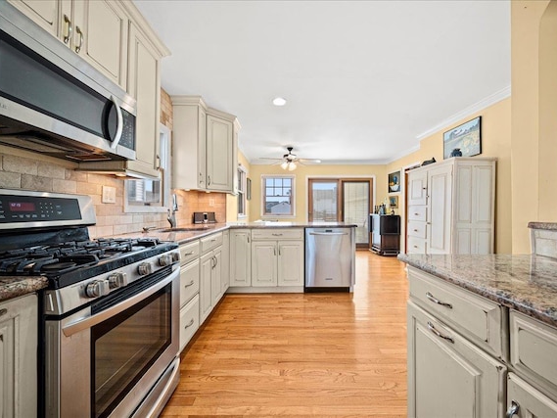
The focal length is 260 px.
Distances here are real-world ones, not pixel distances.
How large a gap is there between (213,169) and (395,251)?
4764 mm

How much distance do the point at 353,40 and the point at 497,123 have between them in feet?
7.56

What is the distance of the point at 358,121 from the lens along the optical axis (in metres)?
4.07

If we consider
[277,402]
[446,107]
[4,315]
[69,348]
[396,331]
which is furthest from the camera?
[446,107]

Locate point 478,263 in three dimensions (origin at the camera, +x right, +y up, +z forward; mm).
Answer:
(827, -227, 1075)

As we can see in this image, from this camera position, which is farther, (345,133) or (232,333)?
(345,133)

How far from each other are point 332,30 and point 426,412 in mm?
2353

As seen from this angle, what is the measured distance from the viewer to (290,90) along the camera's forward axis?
301 cm

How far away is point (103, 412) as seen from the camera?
1.00m

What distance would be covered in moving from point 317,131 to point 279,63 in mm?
2231

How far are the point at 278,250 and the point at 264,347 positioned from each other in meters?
1.46

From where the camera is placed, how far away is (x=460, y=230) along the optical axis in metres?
3.16

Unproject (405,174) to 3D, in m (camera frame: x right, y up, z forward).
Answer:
(2.96, 0.79, 6.06)

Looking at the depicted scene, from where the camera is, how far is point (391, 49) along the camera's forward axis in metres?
2.20

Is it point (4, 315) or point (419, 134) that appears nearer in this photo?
point (4, 315)

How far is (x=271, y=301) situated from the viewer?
3170 mm

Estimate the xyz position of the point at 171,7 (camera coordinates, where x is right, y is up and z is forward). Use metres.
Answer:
(-0.71, 1.35, 1.78)

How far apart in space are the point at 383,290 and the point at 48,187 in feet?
12.0

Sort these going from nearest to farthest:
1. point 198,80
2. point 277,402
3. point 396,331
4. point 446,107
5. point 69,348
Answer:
point 69,348 < point 277,402 < point 396,331 < point 198,80 < point 446,107

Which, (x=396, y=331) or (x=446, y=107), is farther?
(x=446, y=107)

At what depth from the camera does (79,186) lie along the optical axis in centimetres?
166

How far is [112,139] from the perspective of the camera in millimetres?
1390

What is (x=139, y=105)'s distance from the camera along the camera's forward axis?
186cm
